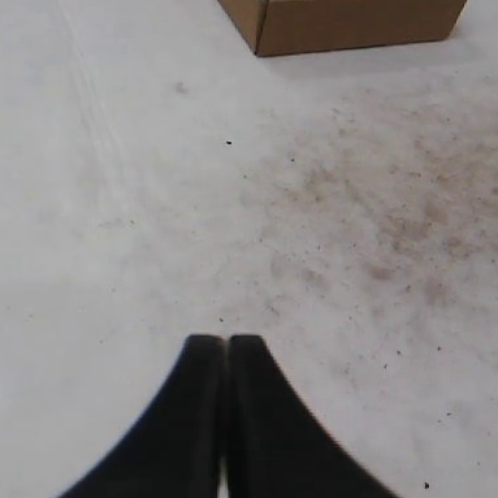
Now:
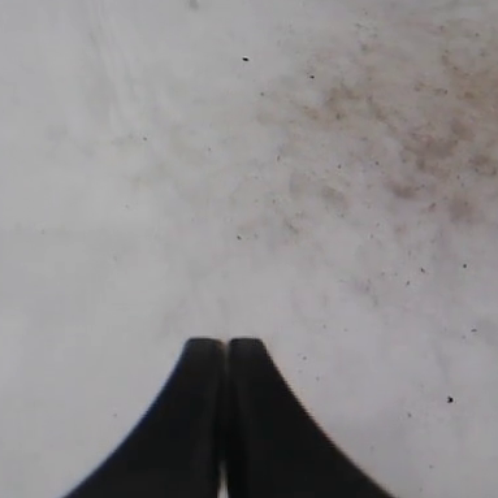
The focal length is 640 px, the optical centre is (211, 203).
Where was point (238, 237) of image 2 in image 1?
[221, 319]
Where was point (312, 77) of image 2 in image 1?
[292, 160]
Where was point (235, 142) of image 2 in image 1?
[219, 224]
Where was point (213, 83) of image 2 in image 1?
[198, 166]
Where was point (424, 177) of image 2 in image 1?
[400, 259]
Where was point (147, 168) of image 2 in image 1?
[133, 250]
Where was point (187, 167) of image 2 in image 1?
[172, 248]
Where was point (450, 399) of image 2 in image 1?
[427, 485]
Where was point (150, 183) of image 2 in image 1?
[136, 265]
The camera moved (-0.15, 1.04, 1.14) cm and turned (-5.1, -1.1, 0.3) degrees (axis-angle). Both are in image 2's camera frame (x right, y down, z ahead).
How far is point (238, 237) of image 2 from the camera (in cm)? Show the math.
In image 1: (221, 319)
Lens distortion: small
Without the rotation = (221, 319) rotated by (5.1, 1.1, -0.3) degrees = (234, 261)
Shift in y = 261 - 237 = 24 px
Pixels from centre = 261 - 203 = 58 px
Depth = (focal length × move down - pixels from centre × move ahead) / shift = (640 × 1.04 - 58 × 1.14) / 24 = (665.6 - 66.12) / 24 = 599.48 / 24 = 25.0 cm
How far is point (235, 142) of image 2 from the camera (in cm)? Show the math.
In image 1: (219, 224)
Lens distortion: small
Without the rotation = (219, 224) rotated by (5.1, 1.1, -0.3) degrees = (231, 167)
Shift in y = 167 - 142 = 25 px
Pixels from centre = 167 - 203 = -36 px
Depth = (focal length × move down - pixels from centre × move ahead) / shift = (640 × 1.04 - (-36) × 1.14) / 25 = (665.6 - (-41.04)) / 25 = 706.64 / 25 = 28.3 cm
